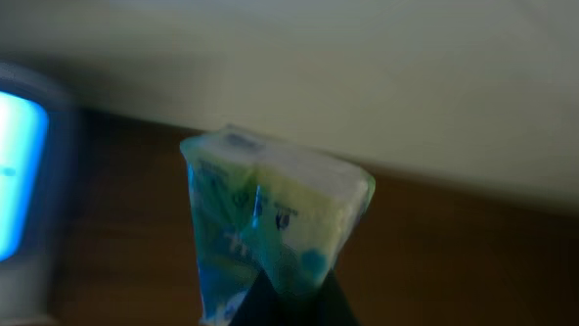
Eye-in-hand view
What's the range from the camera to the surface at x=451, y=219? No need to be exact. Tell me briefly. Roughly 31 centimetres.
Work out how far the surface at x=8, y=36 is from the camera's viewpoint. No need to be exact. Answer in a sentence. I'd estimate 18 centimetres.
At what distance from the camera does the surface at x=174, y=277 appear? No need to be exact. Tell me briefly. Close to 21 centimetres.
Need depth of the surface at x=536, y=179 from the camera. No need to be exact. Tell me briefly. Roughly 35 centimetres.
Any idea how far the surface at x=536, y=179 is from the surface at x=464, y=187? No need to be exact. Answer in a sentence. They're about 9 centimetres apart.
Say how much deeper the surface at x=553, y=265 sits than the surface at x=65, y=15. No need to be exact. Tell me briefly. Looks like 17 centimetres.
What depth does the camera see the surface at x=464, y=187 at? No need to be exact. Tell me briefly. About 33 centimetres.
